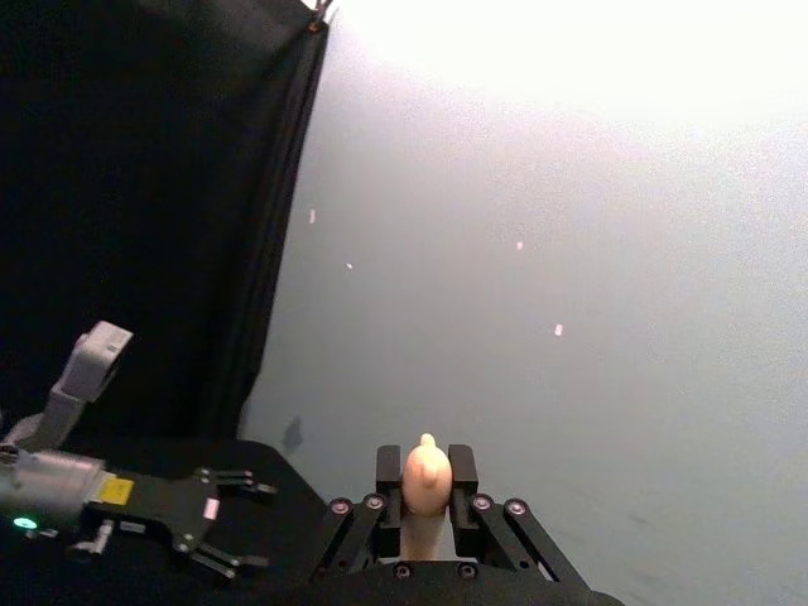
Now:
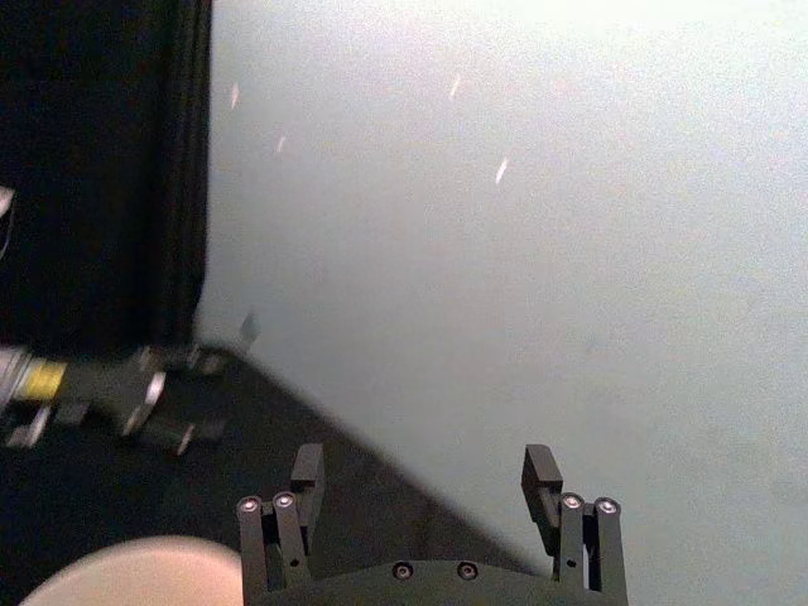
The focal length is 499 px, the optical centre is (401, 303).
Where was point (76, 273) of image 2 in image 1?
[143, 359]
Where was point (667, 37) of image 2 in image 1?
[721, 237]
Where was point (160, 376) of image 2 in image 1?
[217, 498]
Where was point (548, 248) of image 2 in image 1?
[599, 411]
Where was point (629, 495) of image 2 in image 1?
out of view
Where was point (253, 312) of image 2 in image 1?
[299, 418]
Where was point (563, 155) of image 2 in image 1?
[618, 326]
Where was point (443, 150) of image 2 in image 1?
[502, 300]
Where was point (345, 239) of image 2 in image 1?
[399, 365]
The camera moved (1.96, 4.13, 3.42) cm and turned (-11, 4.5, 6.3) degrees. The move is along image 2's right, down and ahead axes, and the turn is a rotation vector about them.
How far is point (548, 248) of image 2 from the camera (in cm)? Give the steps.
Same point in image 1: (599, 411)
Lens distortion: small
Corrected for the turn = (599, 411) rotated by (11, -4.5, -6.3) degrees = (557, 293)
Shift in y = 293 - 248 = 45 px
Pixels from centre = 293 - 303 = -10 px
Depth = (focal length * move down - pixels from centre * move ahead) / shift = (499 * 4.13 - (-10) * 3.42) / 45 = (2060.87 - (-34.2)) / 45 = 2095.07 / 45 = 46.6 cm
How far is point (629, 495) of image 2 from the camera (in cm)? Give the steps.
Same point in image 1: out of view, so can't triangulate
Depth by eye: about 41.0 cm
